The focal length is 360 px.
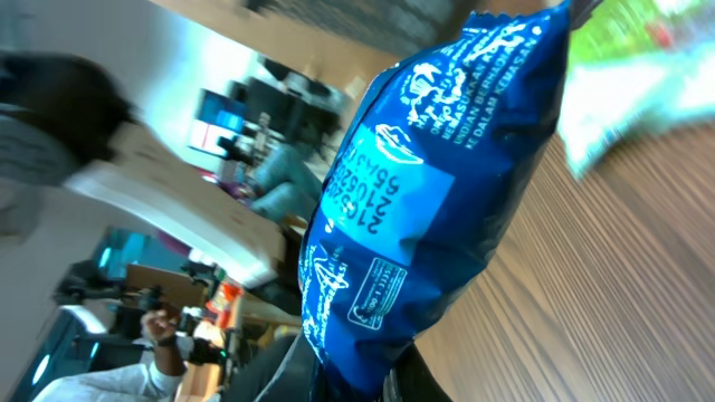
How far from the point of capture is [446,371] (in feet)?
1.082

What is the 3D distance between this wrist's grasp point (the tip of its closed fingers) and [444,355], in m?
0.282

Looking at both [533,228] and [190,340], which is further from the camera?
[190,340]

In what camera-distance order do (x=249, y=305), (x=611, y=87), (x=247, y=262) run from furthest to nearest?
(x=249, y=305)
(x=247, y=262)
(x=611, y=87)

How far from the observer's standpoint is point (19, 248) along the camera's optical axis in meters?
3.214

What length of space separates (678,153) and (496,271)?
0.497 feet

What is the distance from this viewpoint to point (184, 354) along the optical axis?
3.849 feet

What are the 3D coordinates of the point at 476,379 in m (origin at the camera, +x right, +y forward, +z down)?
(0.101, 0.298, 0.149)

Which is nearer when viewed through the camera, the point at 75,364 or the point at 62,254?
the point at 75,364

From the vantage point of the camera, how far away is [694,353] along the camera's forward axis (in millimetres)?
182

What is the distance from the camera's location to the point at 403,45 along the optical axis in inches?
19.44

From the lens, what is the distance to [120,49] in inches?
120.65

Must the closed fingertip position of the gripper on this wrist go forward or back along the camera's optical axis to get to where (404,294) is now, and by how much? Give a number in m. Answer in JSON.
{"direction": "back", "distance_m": 0.034}

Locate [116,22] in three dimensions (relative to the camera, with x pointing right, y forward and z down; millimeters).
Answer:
(-1955, 2953, -1455)

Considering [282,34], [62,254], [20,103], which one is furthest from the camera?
[62,254]

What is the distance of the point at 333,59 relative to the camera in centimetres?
85.8

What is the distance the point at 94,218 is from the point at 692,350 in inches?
174.99

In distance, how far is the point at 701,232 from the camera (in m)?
0.195

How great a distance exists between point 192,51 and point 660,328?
355.5 centimetres

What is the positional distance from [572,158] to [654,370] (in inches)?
5.33

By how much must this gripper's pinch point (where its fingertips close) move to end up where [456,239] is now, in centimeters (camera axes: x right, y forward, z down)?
(1.7, -3.6, -2.8)

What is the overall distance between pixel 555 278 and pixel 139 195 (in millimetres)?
333

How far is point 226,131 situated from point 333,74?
238.1cm

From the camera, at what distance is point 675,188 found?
212 mm

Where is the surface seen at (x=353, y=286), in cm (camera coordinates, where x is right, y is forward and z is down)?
(0.0, 6.3, 1.5)

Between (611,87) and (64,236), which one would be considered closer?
(611,87)

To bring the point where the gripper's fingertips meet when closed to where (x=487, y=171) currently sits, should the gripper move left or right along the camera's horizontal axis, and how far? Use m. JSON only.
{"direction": "right", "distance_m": 0.021}
